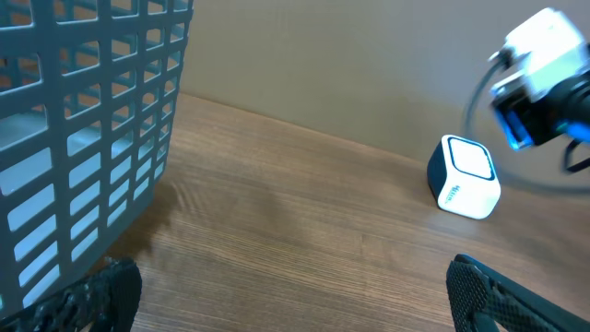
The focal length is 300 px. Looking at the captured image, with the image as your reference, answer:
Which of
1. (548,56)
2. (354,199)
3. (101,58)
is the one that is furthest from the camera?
(354,199)

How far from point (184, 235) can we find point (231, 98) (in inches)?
14.68

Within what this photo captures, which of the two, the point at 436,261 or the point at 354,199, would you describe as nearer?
the point at 436,261

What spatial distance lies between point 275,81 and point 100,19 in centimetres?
45.1

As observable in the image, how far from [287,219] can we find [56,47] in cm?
28.5

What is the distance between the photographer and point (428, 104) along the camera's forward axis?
1.876 feet

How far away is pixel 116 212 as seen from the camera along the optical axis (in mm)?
248

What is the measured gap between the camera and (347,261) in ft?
1.10

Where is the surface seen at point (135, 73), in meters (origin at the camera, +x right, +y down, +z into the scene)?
(-0.108, -0.063, 0.199)

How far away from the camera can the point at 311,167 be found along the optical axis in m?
0.49

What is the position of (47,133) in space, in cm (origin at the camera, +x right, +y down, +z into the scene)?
(-11.6, -1.6, 13.8)

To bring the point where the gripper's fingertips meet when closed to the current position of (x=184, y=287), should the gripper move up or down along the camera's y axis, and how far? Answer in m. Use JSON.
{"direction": "down", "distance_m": 0.072}

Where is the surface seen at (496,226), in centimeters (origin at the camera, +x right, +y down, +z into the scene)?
(32.2, 9.6, 47.9)

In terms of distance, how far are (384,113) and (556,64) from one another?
0.30 metres

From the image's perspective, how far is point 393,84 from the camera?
1.843 feet

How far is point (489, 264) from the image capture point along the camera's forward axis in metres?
0.39

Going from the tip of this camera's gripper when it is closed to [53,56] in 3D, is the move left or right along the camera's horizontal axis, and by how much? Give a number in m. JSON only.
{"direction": "left", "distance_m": 0.104}

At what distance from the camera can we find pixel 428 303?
312mm

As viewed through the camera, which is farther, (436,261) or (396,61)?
(396,61)

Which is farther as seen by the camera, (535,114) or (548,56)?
(535,114)

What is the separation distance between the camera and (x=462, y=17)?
0.49m

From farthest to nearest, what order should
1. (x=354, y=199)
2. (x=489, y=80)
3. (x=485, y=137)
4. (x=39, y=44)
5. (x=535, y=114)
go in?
(x=485, y=137) → (x=489, y=80) → (x=354, y=199) → (x=535, y=114) → (x=39, y=44)

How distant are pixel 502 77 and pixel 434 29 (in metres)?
0.15

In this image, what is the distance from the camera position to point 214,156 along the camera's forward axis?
1.471 ft

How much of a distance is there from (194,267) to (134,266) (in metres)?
0.21

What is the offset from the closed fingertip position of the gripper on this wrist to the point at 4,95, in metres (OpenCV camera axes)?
(-0.108, -0.060, 0.016)

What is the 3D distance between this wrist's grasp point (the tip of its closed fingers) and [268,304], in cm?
19.6
